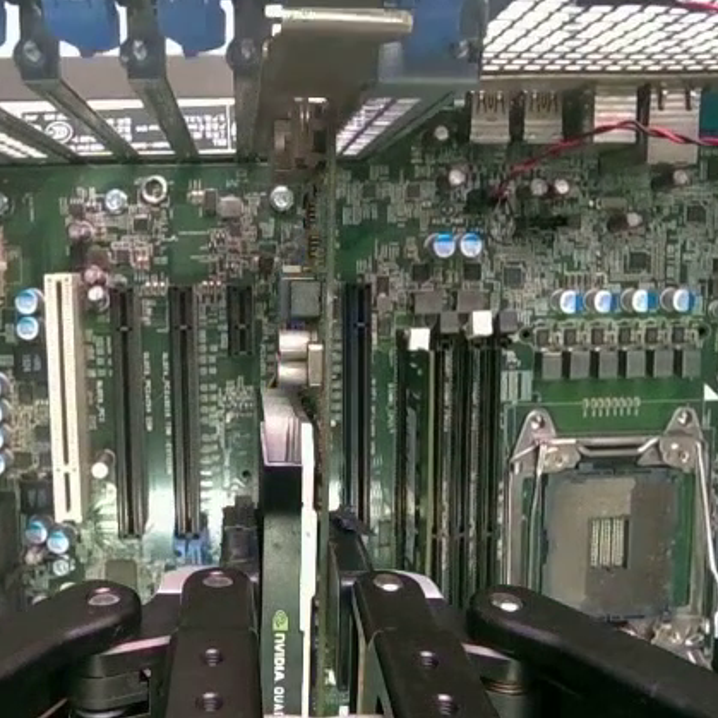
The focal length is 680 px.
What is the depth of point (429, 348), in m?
0.224
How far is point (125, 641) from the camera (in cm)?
9.4
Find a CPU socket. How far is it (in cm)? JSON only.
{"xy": [612, 526], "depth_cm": 25.1}
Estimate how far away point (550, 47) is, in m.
0.173
